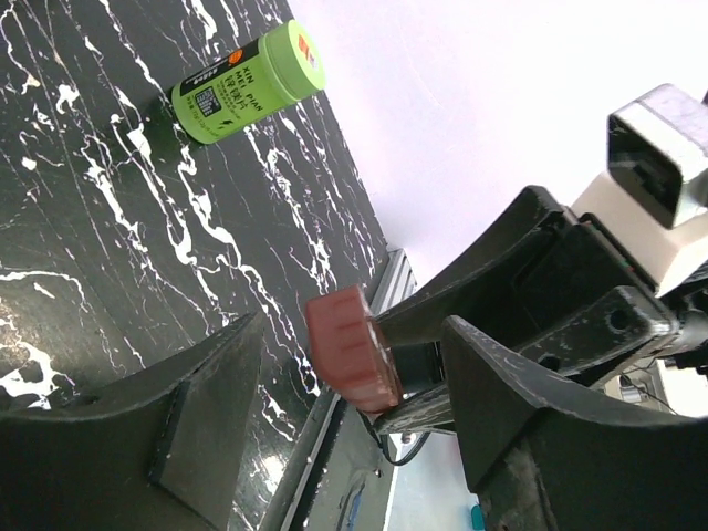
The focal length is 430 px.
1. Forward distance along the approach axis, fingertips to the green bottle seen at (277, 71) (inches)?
about 8.2 inches
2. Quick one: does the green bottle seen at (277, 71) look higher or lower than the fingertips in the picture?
higher
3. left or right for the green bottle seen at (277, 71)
left
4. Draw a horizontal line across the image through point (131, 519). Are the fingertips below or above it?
above
